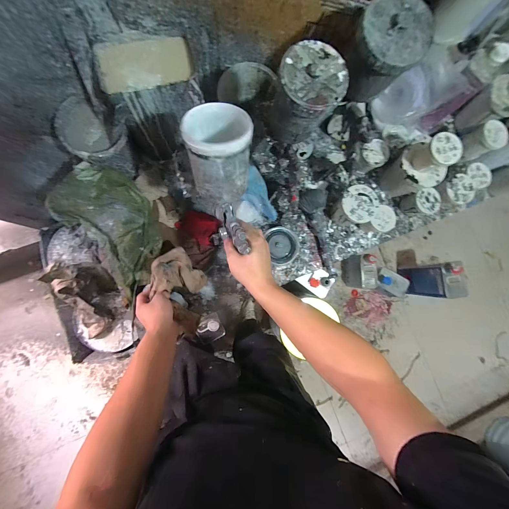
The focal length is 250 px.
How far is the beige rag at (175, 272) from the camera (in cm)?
58.6
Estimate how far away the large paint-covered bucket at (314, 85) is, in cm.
39.9
